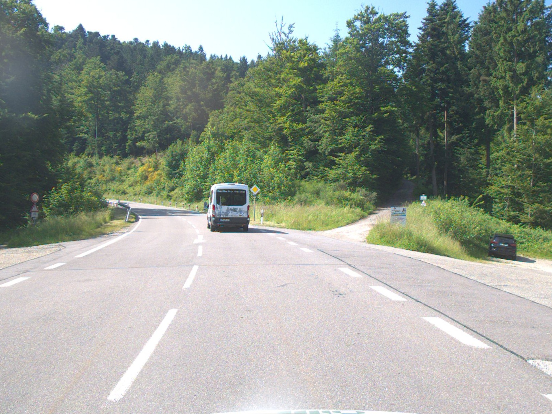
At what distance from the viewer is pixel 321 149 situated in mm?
68075

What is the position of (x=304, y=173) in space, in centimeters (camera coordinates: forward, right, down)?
(6809, 348, -397)

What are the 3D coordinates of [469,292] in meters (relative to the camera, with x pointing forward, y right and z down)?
(10.22, 3.58, 1.51)

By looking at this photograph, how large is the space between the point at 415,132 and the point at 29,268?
6434 centimetres

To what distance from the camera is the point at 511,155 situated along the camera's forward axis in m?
51.2

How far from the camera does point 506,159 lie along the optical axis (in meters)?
53.9

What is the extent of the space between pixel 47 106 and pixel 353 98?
3625 cm

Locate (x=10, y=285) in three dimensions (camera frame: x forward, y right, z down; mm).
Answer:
(11237, -5283, 1492)

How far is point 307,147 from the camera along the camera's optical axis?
66.2 metres

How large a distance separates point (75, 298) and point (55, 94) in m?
65.2

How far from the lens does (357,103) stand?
208 ft

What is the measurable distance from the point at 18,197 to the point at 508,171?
152 feet

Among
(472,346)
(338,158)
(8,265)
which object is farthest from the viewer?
(338,158)

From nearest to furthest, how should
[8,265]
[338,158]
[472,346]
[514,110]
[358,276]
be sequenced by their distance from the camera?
[472,346] → [358,276] → [8,265] → [514,110] → [338,158]

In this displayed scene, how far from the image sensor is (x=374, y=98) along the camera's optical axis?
66.3 meters

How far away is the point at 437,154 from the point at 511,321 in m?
66.9

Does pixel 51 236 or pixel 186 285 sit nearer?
pixel 186 285

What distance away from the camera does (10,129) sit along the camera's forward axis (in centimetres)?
5488

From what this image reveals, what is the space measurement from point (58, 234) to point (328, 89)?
41.1 meters

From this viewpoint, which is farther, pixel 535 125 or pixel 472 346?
pixel 535 125

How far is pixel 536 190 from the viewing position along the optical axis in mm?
49329

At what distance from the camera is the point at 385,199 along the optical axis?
72963 mm

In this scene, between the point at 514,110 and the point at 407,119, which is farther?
the point at 407,119
